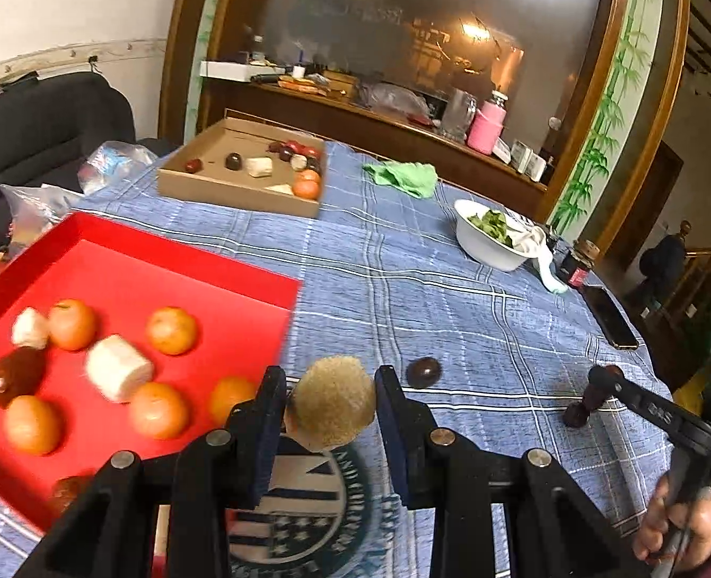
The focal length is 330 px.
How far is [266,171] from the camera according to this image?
44.1 centimetres

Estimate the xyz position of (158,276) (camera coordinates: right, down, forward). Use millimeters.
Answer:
(-168, -11, 243)

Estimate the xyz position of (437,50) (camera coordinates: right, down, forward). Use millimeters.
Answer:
(282, -771, 830)

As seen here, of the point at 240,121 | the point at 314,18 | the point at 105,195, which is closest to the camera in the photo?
the point at 105,195

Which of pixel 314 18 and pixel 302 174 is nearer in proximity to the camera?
pixel 302 174

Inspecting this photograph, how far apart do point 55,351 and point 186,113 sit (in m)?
1.42

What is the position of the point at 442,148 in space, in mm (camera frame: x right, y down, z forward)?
(247, -387, 821)

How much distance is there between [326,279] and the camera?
1.047ft

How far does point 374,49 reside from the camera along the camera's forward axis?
35.03 inches

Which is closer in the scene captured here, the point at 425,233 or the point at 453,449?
the point at 453,449

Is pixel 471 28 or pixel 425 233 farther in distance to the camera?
pixel 471 28

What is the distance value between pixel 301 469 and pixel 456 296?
261 mm

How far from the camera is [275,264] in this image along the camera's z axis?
314 millimetres

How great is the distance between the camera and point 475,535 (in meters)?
0.05

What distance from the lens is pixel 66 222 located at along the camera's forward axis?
20.6cm

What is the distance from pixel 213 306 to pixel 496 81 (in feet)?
3.49

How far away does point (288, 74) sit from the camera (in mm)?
926

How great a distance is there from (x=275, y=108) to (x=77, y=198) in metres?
0.64

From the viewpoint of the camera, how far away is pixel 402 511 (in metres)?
0.17

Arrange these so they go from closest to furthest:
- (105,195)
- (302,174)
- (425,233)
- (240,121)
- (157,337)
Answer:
(157,337)
(105,195)
(302,174)
(425,233)
(240,121)

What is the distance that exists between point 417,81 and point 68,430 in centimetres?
117.2

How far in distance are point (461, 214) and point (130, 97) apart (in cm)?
148.0

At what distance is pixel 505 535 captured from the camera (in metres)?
0.16
